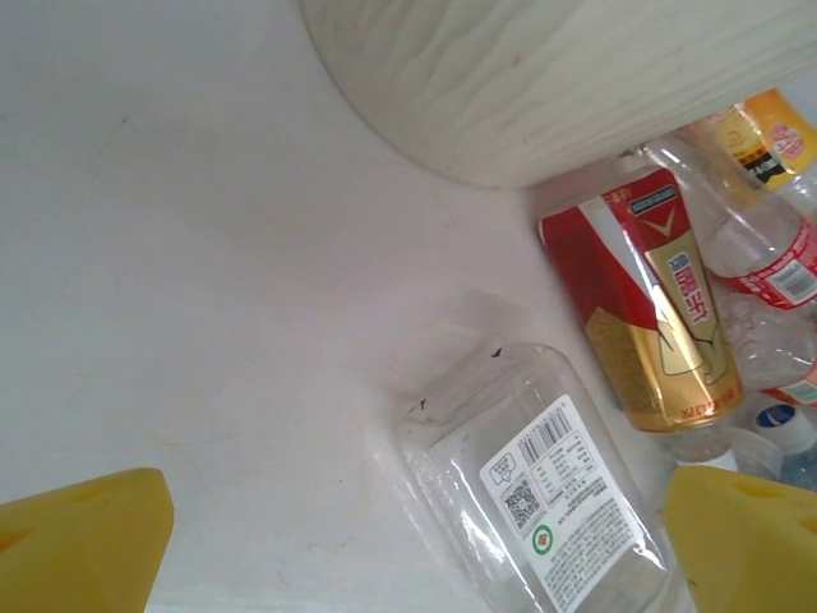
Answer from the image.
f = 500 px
If someone pokes the left side of the white label at column 552, row 485 from the camera's perspective, does it slide farther or closer with respect to the blue label at column 775, row 415? Closer.
From the camera's view, which side of the blue label at column 775, row 415 should I push, left or right, to slide it toward the white label at column 552, row 485? Right.
Is the sign of range_to(the blue label at column 775, row 415) minus range_to(the white label at column 552, row 485) negative or positive? Positive.
Does the blue label at column 775, row 415 fail to be nearer the lens than the white label at column 552, row 485? Yes.
